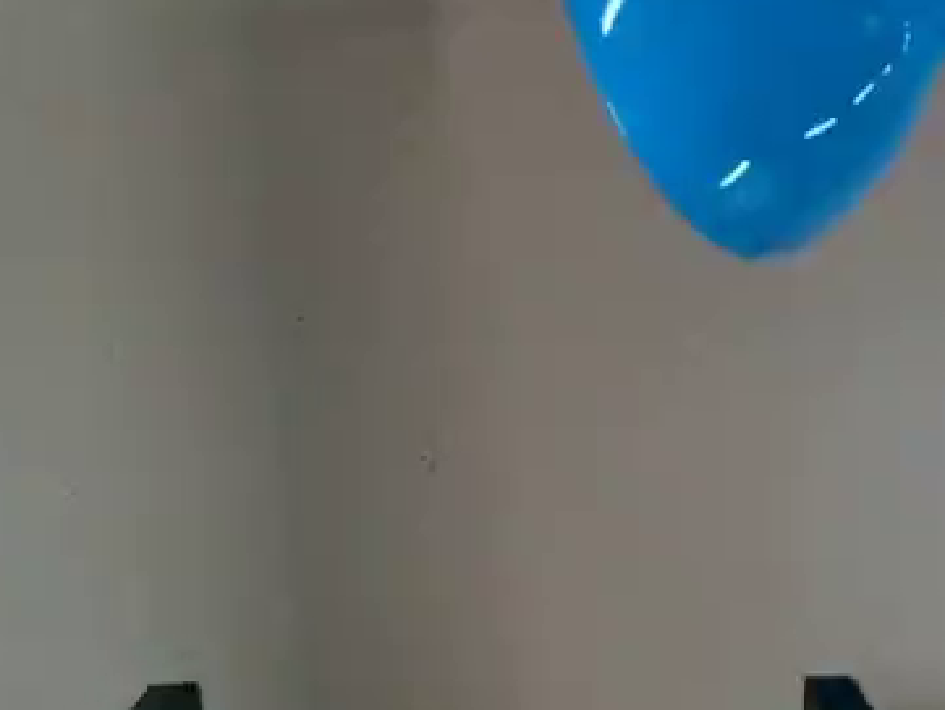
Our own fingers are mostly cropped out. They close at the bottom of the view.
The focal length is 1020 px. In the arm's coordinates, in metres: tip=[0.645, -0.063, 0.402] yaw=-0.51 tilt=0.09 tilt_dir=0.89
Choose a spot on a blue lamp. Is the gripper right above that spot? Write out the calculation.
Blue lamp: pixel (765, 11)
Where the gripper would land: (546, 408)
Offset right in the image ~ 0.055 m
Offset up in the image ~ 0.123 m
Image right, in the arm's axes = (cos(yaw), sin(yaw)) = (cos(-0.51), sin(-0.51)) = (0.873, -0.488)
Image up, in the arm's axes = (-sin(yaw), cos(yaw)) = (0.488, 0.873)
Move = offset right * image right + offset up * image up = 0.055 * (0.873, -0.488) + 0.123 * (0.488, 0.873) = (0.108, 0.081) m
New position = tip + move = (0.645, -0.063) + (0.108, 0.081) = (0.753, 0.018) m
Distance to move = sqrt(0.108**2 + 0.081**2) = 0.135 m
Lined up (within 0.02 m)? 0.135 >= 0.02, so no
